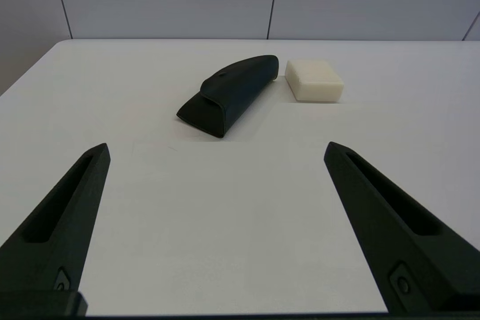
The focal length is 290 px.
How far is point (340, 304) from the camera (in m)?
0.190
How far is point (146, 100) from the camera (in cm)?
39.3
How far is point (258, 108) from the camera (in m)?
0.381
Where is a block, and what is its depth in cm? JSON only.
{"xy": [313, 80], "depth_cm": 38.2}
